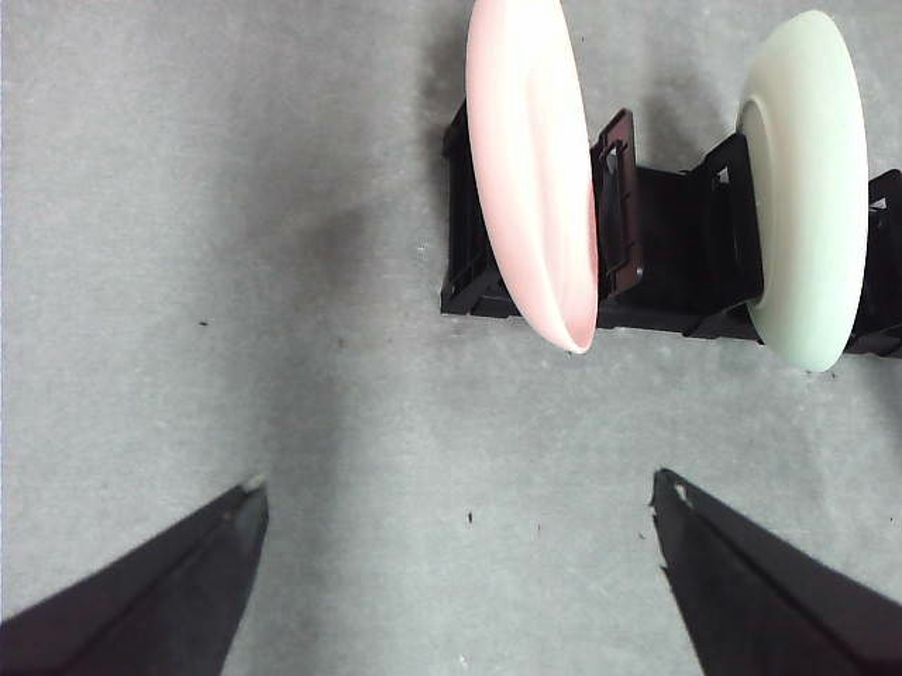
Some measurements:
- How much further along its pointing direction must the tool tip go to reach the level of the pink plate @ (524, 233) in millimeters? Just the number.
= 156
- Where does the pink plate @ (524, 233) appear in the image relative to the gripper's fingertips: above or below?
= above
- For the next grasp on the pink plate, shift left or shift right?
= right
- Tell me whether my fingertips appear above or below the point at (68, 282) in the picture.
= below
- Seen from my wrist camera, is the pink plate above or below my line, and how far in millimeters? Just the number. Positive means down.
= -20
